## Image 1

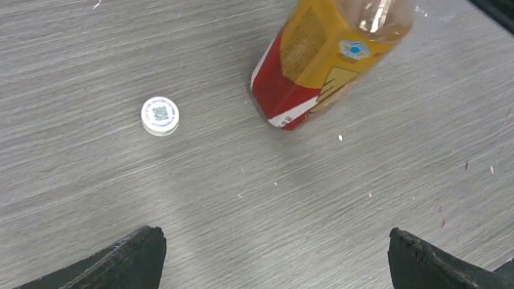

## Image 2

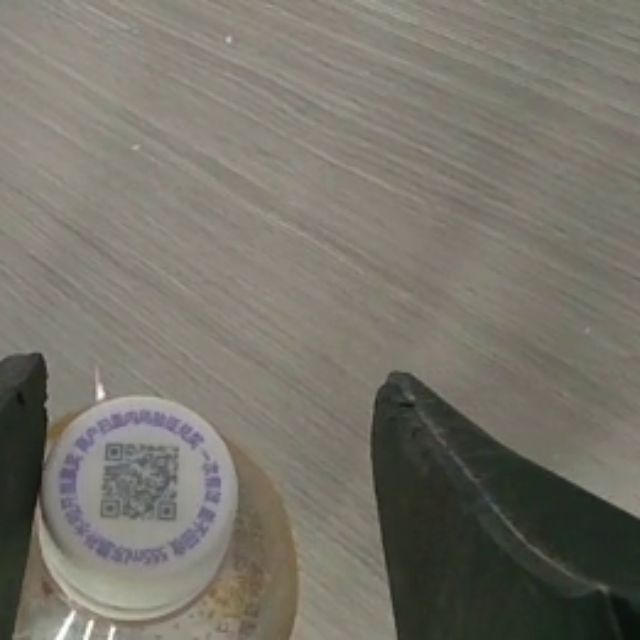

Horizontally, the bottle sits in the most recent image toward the left.
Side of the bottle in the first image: right.
